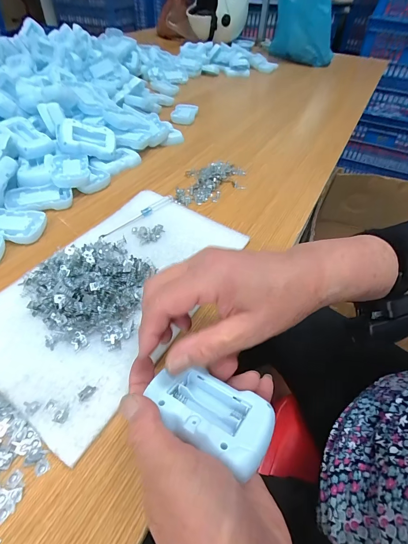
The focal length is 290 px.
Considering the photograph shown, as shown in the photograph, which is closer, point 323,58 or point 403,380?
point 403,380

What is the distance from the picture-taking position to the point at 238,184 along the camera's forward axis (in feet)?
1.68

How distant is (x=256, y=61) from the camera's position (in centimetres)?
94.5

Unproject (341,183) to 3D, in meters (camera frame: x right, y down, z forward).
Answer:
(0.486, -0.312, 1.029)

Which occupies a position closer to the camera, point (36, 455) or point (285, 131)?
point (36, 455)

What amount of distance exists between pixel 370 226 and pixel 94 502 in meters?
1.31

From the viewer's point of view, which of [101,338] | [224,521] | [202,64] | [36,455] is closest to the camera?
[224,521]

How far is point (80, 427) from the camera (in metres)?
0.23

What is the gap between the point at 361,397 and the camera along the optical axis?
34.0 centimetres

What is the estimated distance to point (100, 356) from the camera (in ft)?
0.88

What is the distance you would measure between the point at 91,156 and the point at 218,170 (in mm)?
218

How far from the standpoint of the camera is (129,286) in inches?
11.95

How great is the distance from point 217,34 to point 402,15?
90.3 cm

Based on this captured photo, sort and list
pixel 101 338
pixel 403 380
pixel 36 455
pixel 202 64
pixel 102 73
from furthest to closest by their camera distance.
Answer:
pixel 202 64
pixel 102 73
pixel 403 380
pixel 101 338
pixel 36 455

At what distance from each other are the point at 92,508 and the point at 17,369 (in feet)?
0.42

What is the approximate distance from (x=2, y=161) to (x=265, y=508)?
1.647 ft

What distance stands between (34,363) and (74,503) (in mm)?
116

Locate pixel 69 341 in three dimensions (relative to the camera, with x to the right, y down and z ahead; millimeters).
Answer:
(-127, 65, 274)

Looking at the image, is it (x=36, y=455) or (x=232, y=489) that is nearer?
(x=232, y=489)

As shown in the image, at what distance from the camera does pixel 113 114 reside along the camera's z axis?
544 millimetres

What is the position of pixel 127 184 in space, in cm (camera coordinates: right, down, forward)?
(-12.9, -14.8, 49.3)

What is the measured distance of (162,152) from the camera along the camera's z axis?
57.7cm

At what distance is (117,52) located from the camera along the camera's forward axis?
81.9 cm
